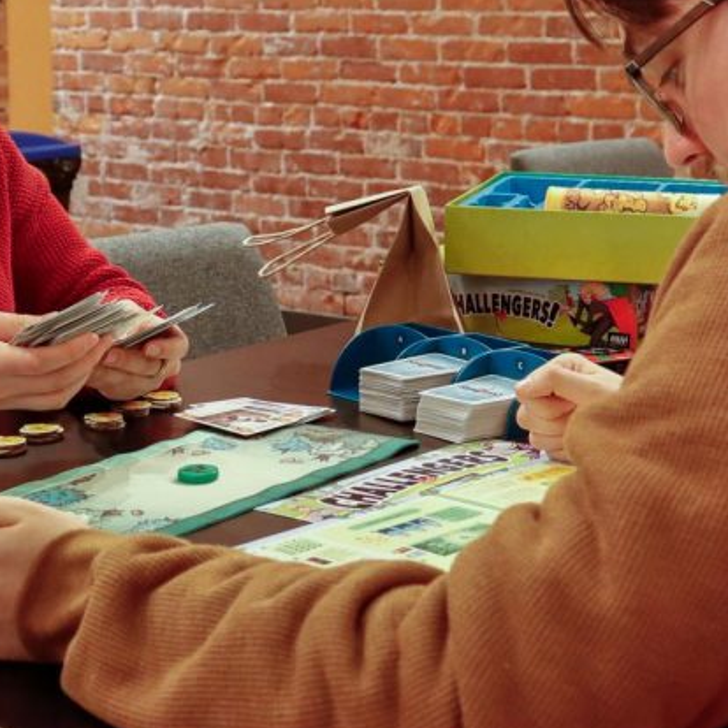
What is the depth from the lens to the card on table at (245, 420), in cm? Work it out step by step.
Edge pixels: (178, 415), (332, 410)
Real span across the line of sight ~ 16.0 cm
Apparent span = sqrt((332 - 178)**2 + (415 - 410)**2) = 154 px
Focal length ~ 1750 px
Distance from the camera = focal length * real span / apparent span = 1750 * 16.0 / 154 = 181.8 cm
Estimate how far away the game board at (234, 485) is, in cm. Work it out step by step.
Edge pixels: (5, 493), (413, 442)
Real span across the line of sight ~ 36.2 cm
Apparent span = sqrt((413 - 5)**2 + (493 - 442)**2) = 411 px
Distance from the camera = focal length * real span / apparent span = 1750 * 36.2 / 411 = 154.1 cm
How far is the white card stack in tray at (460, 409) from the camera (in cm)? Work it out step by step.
Edge pixels: (414, 418), (514, 403)
Real span across the line of sight ~ 10.1 cm
Apparent span = sqrt((514 - 414)**2 + (418 - 403)**2) = 101 px
Distance from the camera = focal length * real span / apparent span = 1750 * 10.1 / 101 = 175.0 cm
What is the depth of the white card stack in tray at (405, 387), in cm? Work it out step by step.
Edge pixels: (358, 382), (467, 361)
Real span across the line of sight ~ 11.5 cm
Apparent span = sqrt((467 - 358)**2 + (382 - 361)**2) = 111 px
Distance from the camera = focal length * real span / apparent span = 1750 * 11.5 / 111 = 181.3 cm
